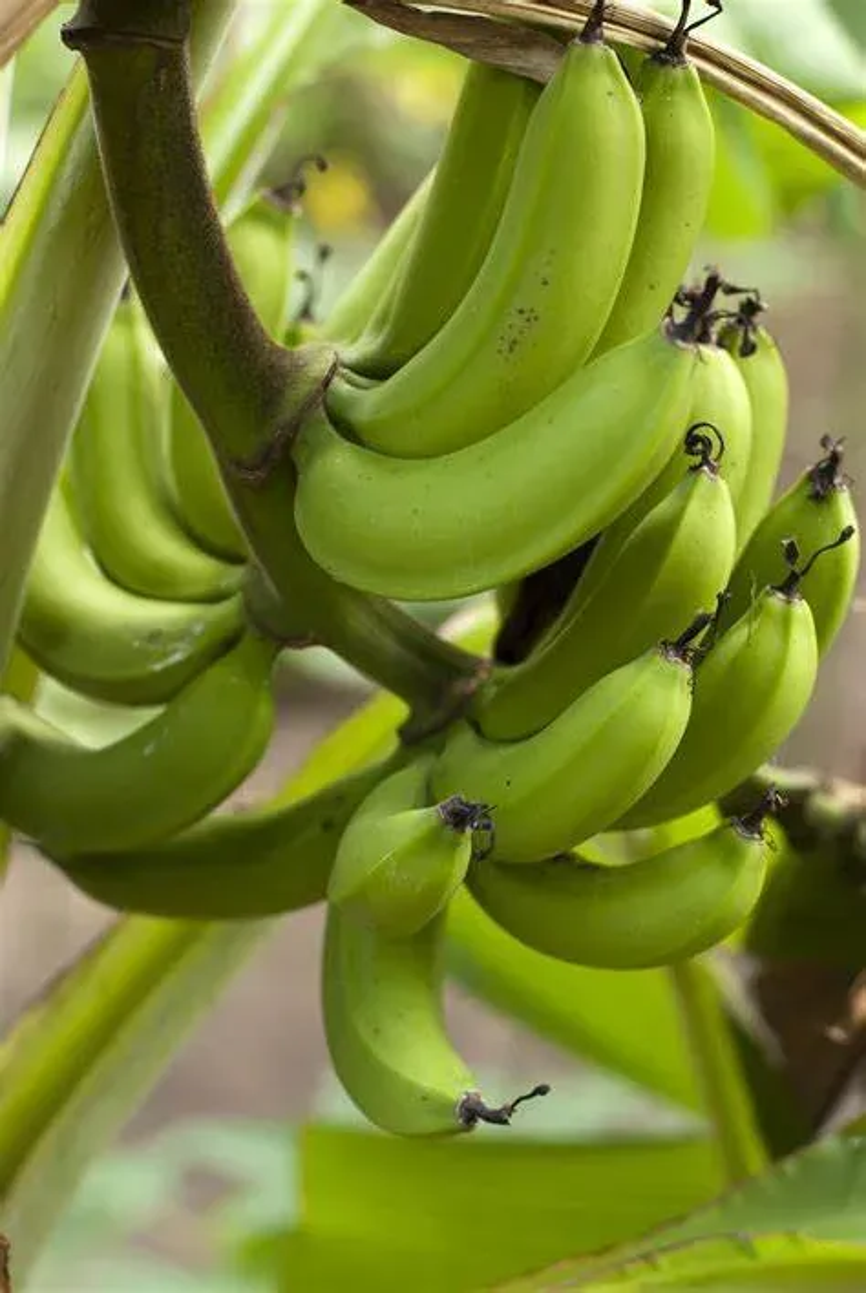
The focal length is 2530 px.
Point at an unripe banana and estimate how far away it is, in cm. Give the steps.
Pixel: (525, 273)
Edge pixels: (422, 455), (631, 90)
Apparent size = √((631 − 422)² + (455 − 90)²) = 421 px
Physical size ≈ 12.6 cm
Depth = focal length × physical size ÷ apparent size = 2530 × 12.6 ÷ 421 = 75.7 cm
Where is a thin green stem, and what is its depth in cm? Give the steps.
Pixel: (718, 1071)
Edge pixels: (686, 961), (748, 1177)
Apparent size = √((748 − 686)² + (1177 − 961)²) = 225 px
Physical size ≈ 9.9 cm
Depth = focal length × physical size ÷ apparent size = 2530 × 9.9 ÷ 225 = 111.3 cm
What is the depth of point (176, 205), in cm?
75.6
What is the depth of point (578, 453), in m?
0.74
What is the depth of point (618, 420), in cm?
73.4
